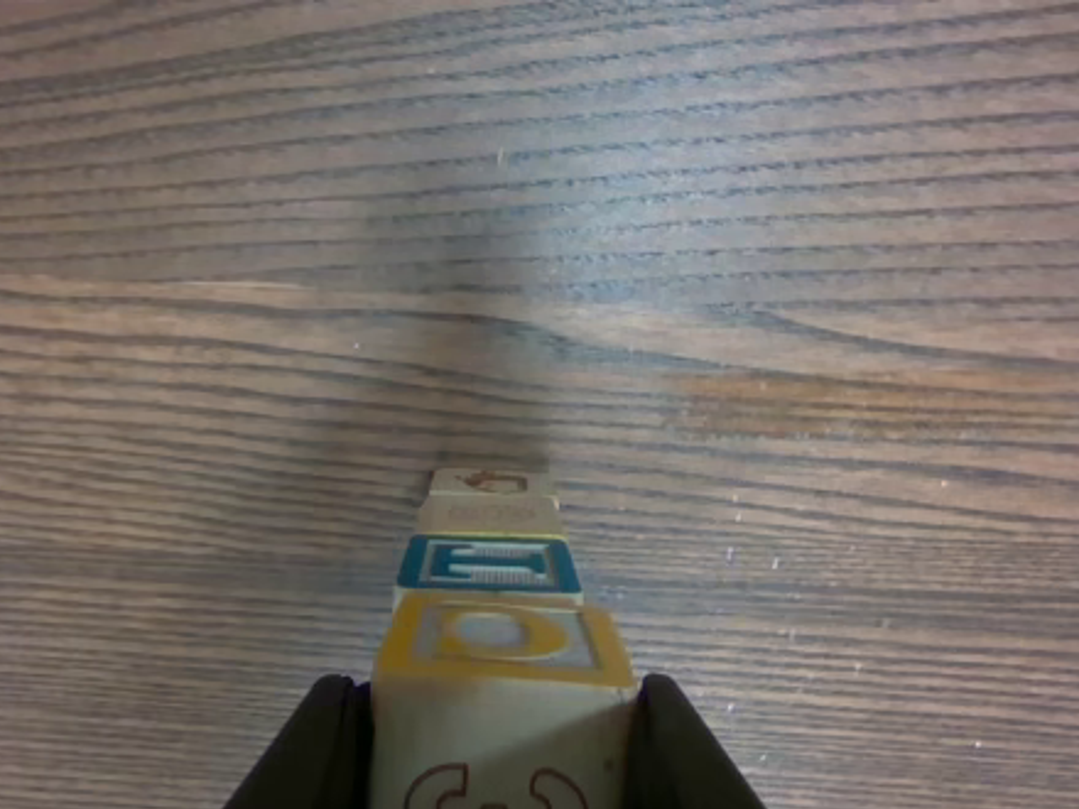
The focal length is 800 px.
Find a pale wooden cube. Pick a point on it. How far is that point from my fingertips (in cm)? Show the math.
Where the fingertips would meet: at (466, 724), depth: about 9.5 cm
Pale wooden cube: at (506, 685), depth: about 8.4 cm
Forward = object depth - fingertip depth = 8.4 - 9.5 = -1.1 cm
Right of the fingertips: about 0.4 cm
Down from the fingertips: about -0.8 cm
Straight-line distance = sqrt(forward^2 + right^2 + down^2) = sqrt((-1.1)^2 + 0.4^2 + (-0.8)^2) = 1.4 cm
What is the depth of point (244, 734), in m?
0.226
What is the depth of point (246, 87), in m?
0.198
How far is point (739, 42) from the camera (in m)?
0.195
